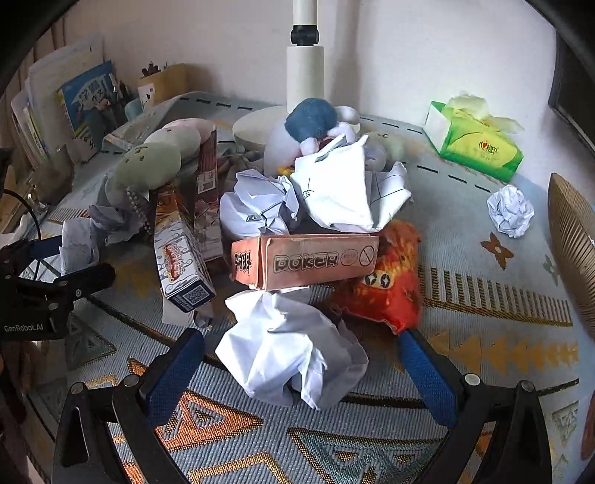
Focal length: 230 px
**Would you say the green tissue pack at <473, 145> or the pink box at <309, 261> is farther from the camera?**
The green tissue pack.

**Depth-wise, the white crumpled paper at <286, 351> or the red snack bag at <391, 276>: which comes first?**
The nearer one is the white crumpled paper.

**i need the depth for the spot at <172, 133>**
Roughly 14.4 cm from the viewpoint.

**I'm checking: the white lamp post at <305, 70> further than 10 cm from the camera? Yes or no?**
yes

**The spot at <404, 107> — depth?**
Roughly 29.2 cm.

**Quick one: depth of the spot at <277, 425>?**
Depth: 8.0 cm.

